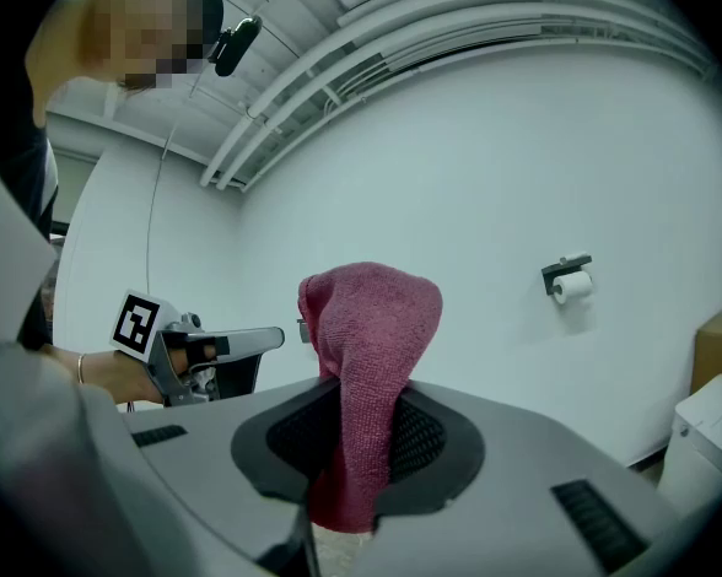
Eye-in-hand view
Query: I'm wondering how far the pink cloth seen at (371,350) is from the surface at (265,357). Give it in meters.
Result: 1.488 meters
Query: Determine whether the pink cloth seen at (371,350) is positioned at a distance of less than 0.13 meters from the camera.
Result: Yes
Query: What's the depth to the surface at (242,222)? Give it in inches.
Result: 67.4 inches
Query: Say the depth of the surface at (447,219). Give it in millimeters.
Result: 707 millimeters
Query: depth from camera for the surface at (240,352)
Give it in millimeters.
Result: 170 millimeters
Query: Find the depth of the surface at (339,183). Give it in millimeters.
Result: 1038 millimeters
